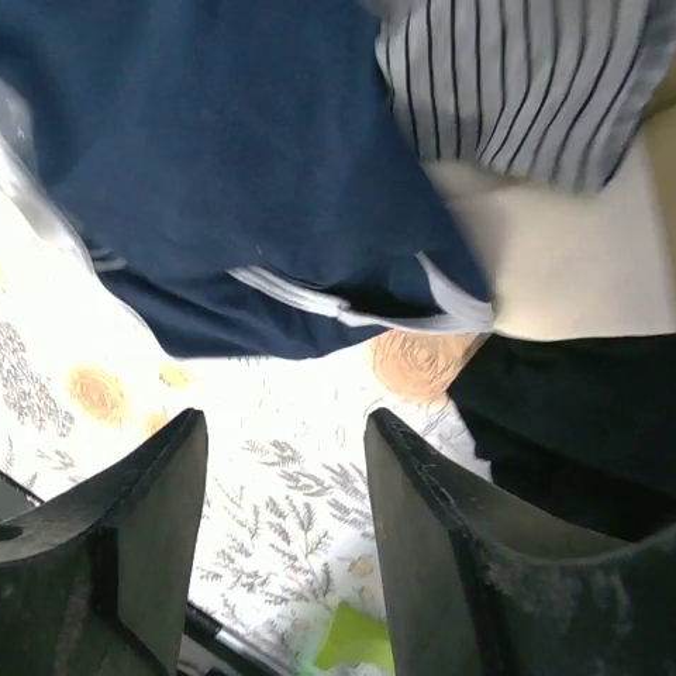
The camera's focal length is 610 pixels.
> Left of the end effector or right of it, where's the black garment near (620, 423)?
Right.
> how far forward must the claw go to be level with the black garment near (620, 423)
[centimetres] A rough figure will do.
1 cm.
